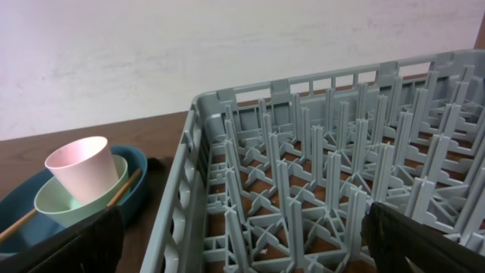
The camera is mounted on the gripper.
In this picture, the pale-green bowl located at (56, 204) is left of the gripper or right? Pretty sure it's left.
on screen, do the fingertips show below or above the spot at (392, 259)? In the frame, the fingertips are above the spot at (392, 259).
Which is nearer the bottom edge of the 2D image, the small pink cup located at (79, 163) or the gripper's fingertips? The gripper's fingertips are closer to the bottom edge than the small pink cup located at (79, 163).
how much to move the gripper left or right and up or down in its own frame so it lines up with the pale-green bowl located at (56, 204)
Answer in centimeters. The sideways and vertical offset from the gripper's axis to the pale-green bowl located at (56, 204) is 25.8 centimetres to the left and 15.7 centimetres down.
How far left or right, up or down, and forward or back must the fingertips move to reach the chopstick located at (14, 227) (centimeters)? Estimate: 26.5 centimetres to the left, 14.5 centimetres down and 14.0 centimetres forward.
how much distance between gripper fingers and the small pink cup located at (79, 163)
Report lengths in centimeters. My estimate: 28.8 centimetres.
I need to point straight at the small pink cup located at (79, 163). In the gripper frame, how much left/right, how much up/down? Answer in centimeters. To center the small pink cup located at (79, 163) on the tool axis, the gripper moves 20.0 centimetres to the left and 8.6 centimetres down.
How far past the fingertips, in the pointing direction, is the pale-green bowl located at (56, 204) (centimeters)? About 19.5 centimetres.
